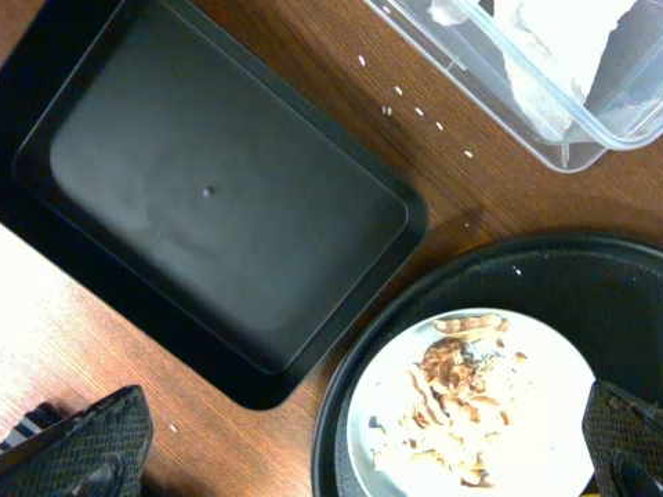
The spot at (141, 262): less than 0.17 metres from camera? Write 1 for yes and 0 for no.
0
I want to know how far the spot at (133, 261) is from the camera. [metres] No need to be exact. Reply in plain English.
Somewhere near 0.35 metres.
Distance of the spot at (613, 101) relative to the spot at (263, 155), in metres? No need to be exact. Reply in plain English.
0.25 metres
